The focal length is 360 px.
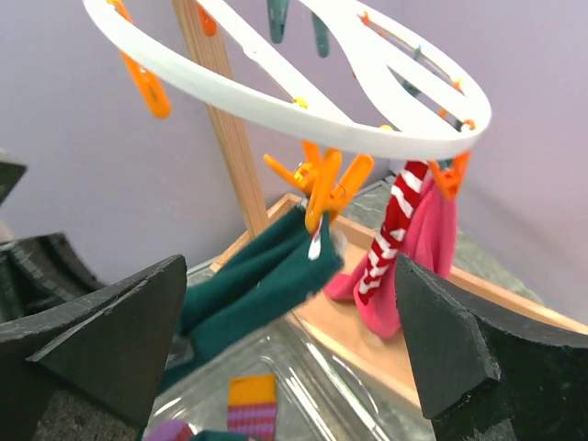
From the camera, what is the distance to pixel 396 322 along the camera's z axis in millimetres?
525

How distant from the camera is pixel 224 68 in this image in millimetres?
478

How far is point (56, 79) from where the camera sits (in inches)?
18.12

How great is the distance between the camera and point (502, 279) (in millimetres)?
642

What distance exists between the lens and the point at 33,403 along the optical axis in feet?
0.218

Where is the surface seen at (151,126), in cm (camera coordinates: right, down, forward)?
(-23.2, -14.3, 55.5)

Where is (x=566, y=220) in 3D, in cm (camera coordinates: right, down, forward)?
(39.3, 0.3, 52.9)

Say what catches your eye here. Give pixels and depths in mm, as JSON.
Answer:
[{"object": "red-and-white striped sock", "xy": [390, 239], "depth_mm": 442}, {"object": "magenta pink sock", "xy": [432, 239], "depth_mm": 412}]

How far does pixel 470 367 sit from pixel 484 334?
0.033ft

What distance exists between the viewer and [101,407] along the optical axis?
0.087m

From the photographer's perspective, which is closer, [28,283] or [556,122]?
[28,283]

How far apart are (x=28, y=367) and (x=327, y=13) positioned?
0.287 metres

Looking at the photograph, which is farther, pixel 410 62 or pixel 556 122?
pixel 556 122

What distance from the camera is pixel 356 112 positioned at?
74.4 centimetres

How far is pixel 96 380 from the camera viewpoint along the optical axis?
0.085 metres

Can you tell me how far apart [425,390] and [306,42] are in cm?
59.6

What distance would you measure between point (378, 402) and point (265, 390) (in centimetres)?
16.9
